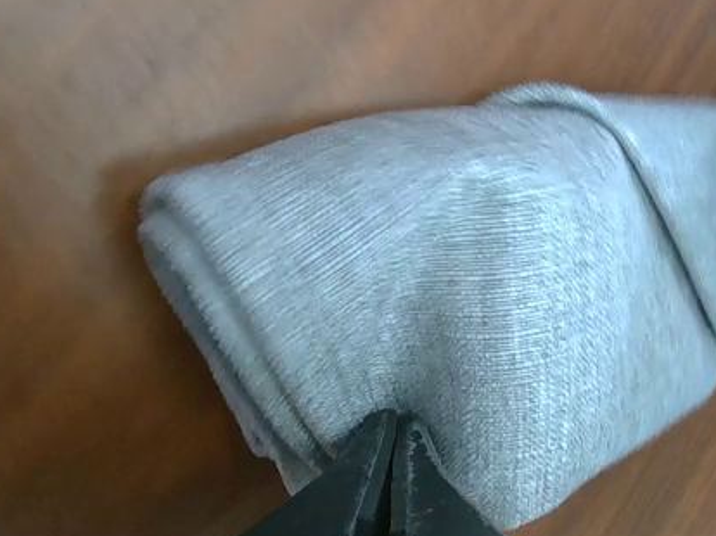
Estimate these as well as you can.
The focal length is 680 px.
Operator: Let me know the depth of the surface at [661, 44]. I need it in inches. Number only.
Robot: 7.1
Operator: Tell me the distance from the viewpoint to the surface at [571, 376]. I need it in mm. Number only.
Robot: 141
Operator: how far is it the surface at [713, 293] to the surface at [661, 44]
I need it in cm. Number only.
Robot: 7.0
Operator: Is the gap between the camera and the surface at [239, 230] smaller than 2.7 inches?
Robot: no
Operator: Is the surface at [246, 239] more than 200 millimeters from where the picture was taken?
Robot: no
